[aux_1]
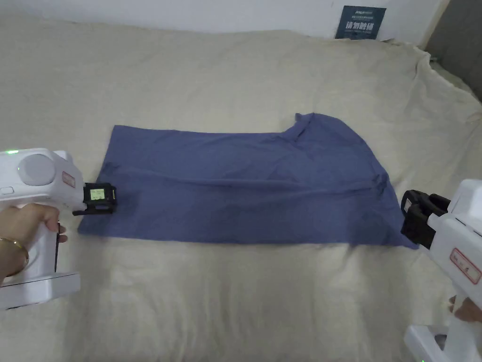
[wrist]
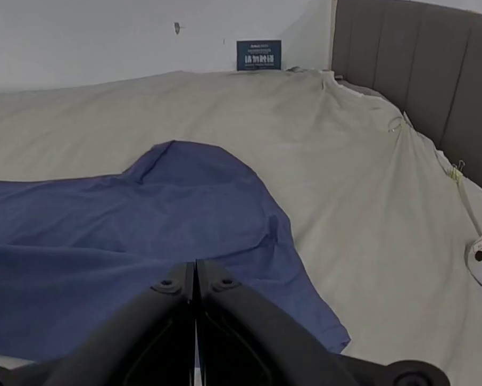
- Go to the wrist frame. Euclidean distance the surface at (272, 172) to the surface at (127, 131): 34.3 centimetres
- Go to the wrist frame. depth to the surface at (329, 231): 40.8 centimetres
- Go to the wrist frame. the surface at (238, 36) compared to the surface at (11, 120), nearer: the surface at (11, 120)
